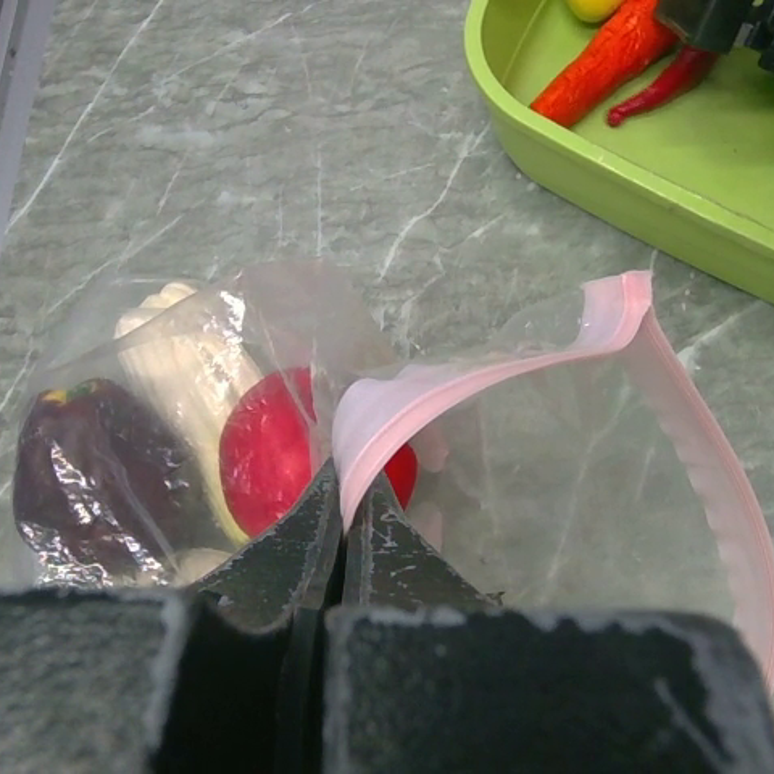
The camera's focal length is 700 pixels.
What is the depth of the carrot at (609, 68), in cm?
39.0
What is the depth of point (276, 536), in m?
0.10
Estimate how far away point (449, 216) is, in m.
0.40
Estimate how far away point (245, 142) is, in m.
0.42
